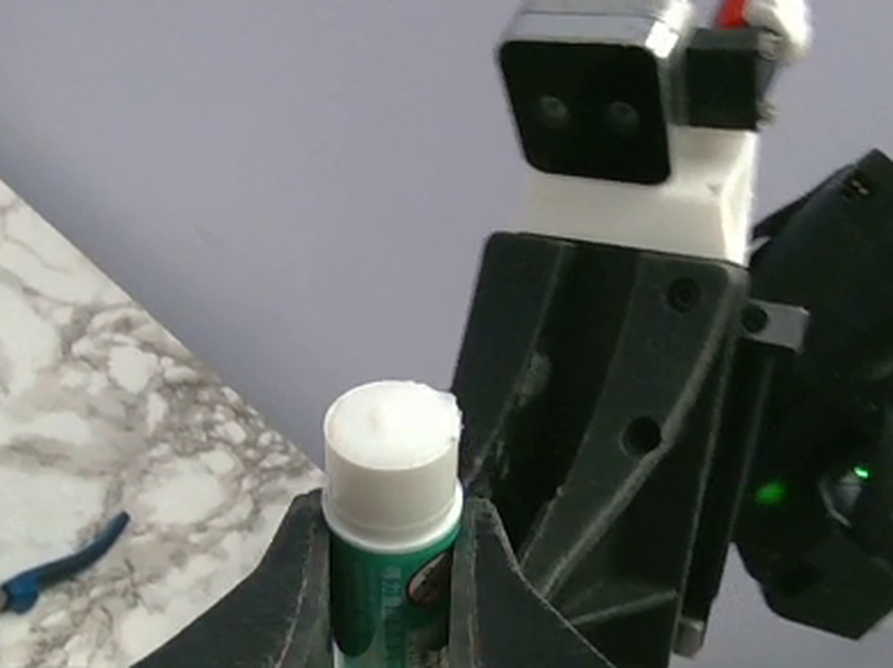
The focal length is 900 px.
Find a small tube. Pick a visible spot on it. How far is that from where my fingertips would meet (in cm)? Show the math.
Where the fingertips would meet: at (404, 520), depth ≈ 14.9 cm
Small tube: at (394, 492), depth ≈ 11.4 cm
Ahead = object depth − fingertip depth = 11.4 − 14.9 = -3.5 cm
Right of the fingertips ≈ 0.0 cm
Down from the fingertips ≈ -0.8 cm
Straight-line distance = √(ahead² + right² + down²) = √((-3.5)² + 0.0² + (-0.8)²) = 3.6 cm
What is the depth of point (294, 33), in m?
0.698
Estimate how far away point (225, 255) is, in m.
0.783
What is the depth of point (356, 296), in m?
0.767
